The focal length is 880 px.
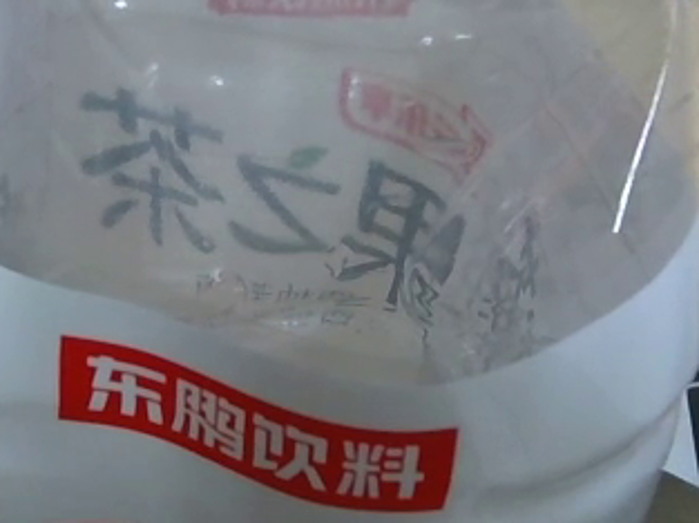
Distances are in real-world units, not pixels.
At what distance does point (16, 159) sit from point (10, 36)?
3.6 cm

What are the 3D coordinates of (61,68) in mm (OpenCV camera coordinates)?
(-84, -57, 249)

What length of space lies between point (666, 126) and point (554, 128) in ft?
0.117

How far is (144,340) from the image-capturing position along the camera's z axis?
0.054 metres

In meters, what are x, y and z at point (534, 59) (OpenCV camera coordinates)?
(0.059, -0.065, 0.294)

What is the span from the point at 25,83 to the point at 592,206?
7.23 inches

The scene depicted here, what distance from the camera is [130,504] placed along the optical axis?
0.059 m

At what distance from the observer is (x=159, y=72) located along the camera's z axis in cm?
26.0

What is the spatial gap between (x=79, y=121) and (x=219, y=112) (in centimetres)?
4.2

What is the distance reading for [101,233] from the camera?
25.4 centimetres

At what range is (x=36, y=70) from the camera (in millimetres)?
247

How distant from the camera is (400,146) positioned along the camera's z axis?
0.923 ft

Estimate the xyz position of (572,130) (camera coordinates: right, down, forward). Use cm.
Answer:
(7.2, -4.3, 29.8)

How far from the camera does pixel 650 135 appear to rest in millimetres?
299

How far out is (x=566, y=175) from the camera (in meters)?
0.298

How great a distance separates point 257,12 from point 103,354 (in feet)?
0.764

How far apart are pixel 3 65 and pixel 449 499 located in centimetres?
22.5

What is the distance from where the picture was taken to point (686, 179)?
300 millimetres
